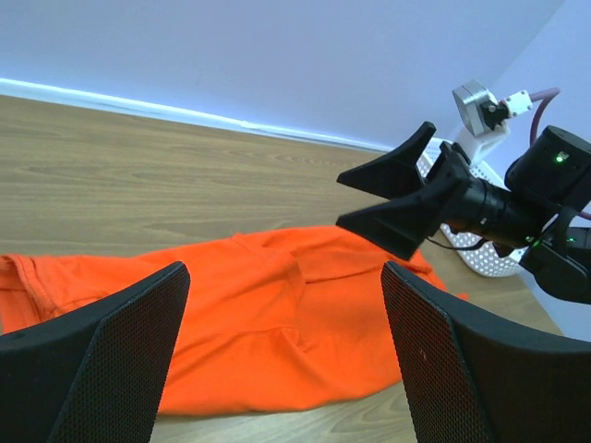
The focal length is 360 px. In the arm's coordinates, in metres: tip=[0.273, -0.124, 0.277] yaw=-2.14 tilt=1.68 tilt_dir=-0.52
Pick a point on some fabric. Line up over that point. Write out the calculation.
Fabric: pixel (286, 329)
Spot straight below the gripper: (169, 440)
Error right in the image ≈ 0.103 m
Error up in the image ≈ 0.125 m
Image right, in the arm's axes = (cos(yaw), sin(yaw)) = (cos(-2.14), sin(-2.14)) = (-0.539, -0.842)
Image up, in the arm's axes = (-sin(yaw), cos(yaw)) = (0.842, -0.539)
Move = error right × image right + error up × image up = 0.103 × (-0.539, -0.842) + 0.125 × (0.842, -0.539) = (0.050, -0.154) m
New position = tip + move = (0.273, -0.124) + (0.050, -0.154) = (0.323, -0.278) m
Length of the move = √(0.050² + (-0.154)²) = 0.162 m
Lined up before moving (within 0.02 m)? 0.162 ≥ 0.02, so no
